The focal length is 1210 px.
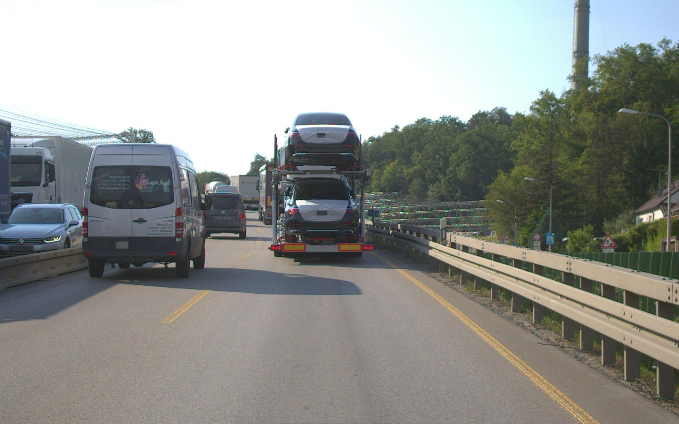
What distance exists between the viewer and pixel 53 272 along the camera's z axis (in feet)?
75.4

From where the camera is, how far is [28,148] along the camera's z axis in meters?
43.8

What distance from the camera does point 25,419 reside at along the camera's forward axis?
8.38 meters

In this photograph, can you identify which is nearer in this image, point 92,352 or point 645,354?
point 645,354

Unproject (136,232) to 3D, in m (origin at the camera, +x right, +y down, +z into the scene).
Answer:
(-3.71, 0.45, 22.44)

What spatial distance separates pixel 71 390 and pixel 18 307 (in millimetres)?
7480

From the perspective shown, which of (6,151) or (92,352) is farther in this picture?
(6,151)

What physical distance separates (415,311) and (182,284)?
6.76 metres

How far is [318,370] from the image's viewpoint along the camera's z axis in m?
10.8

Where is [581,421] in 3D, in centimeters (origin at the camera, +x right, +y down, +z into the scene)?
(168, 146, 832)

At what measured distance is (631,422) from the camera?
836 centimetres

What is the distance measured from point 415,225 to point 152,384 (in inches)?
1036

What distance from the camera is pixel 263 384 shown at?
9.87m

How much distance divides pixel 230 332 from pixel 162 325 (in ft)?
3.81

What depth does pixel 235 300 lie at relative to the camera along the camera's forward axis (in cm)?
1836

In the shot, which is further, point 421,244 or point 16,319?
point 421,244

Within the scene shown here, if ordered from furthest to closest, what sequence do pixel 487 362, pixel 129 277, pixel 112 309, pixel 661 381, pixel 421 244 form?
pixel 421 244 → pixel 129 277 → pixel 112 309 → pixel 487 362 → pixel 661 381

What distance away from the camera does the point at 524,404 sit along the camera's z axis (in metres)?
9.21

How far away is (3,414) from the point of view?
8495 mm

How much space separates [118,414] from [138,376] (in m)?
1.78

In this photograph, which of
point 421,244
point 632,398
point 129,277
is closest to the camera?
point 632,398

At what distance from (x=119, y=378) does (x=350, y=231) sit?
1925 centimetres

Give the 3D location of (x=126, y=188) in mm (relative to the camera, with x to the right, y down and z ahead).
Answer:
(-3898, -356, 22415)
